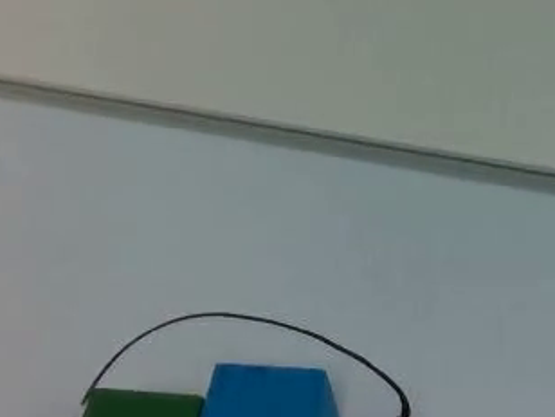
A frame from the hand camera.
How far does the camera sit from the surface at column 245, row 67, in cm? About 67.6cm.
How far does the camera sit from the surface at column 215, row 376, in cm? About 47.2cm.
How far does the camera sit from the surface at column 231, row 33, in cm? About 70.0cm.
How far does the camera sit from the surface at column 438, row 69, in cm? About 64.4cm.
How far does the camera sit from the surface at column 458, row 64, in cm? About 64.4cm.
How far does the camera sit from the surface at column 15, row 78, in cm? About 70.6cm.
